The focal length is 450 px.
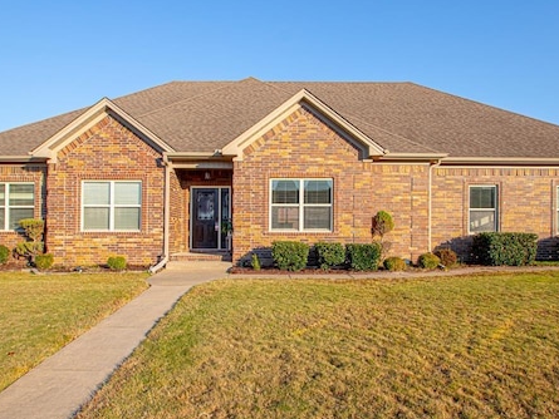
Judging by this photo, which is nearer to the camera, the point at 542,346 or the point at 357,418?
the point at 357,418

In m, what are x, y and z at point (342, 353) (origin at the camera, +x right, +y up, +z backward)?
(0.80, -1.82, -5.62)

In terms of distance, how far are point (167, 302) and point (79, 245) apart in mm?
6590

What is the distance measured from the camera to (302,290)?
32.8 feet

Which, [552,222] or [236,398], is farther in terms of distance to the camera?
[552,222]

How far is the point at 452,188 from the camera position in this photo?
1499 cm

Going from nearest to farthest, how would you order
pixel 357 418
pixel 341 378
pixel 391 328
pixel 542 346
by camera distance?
pixel 357 418 < pixel 341 378 < pixel 542 346 < pixel 391 328

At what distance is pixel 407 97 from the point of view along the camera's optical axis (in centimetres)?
2000

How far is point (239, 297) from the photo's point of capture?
29.9 feet

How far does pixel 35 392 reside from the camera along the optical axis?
186 inches

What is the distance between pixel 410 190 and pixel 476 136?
418 centimetres

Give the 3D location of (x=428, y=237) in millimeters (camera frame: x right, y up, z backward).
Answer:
(4871, -919, -14441)

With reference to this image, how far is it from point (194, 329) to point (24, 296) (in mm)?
4844

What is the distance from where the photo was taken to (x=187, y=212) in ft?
51.4

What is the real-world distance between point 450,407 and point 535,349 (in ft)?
7.60

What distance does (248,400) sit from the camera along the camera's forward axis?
14.0 ft

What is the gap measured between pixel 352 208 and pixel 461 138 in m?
5.38

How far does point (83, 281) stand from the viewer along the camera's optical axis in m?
11.6

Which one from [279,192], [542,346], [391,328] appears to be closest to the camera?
[542,346]

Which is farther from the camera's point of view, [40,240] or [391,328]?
[40,240]

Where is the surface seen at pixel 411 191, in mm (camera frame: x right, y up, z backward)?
(4207, 581, -14158)

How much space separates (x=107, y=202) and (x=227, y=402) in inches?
451

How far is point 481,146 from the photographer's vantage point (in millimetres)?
15305
